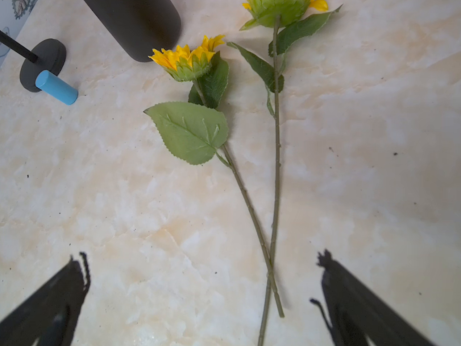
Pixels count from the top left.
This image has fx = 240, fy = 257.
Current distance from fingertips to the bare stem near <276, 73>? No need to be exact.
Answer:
approximately 0.22 metres
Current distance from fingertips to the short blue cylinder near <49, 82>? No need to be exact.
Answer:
approximately 0.40 metres
